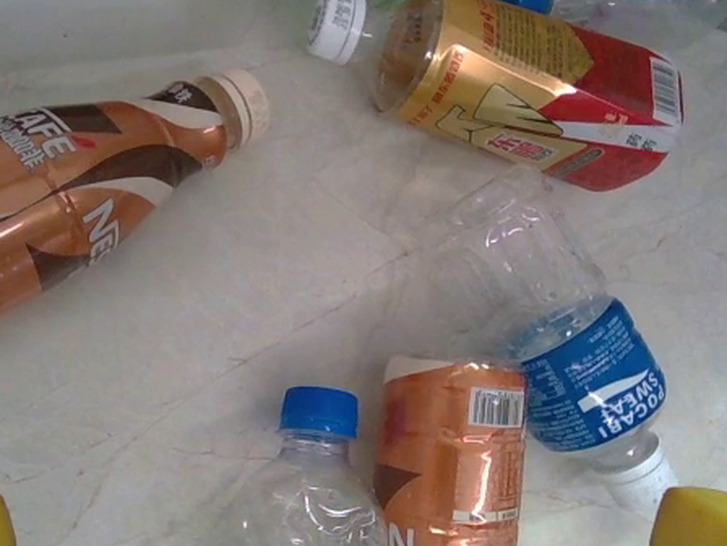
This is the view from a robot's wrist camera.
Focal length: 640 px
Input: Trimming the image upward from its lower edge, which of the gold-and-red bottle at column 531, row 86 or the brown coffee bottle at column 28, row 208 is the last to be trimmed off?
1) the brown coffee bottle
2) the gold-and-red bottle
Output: 2
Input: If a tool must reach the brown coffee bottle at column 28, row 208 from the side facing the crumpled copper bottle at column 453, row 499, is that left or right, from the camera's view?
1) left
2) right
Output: 2
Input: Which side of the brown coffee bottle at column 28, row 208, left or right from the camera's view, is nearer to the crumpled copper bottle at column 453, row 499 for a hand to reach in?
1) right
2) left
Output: 1
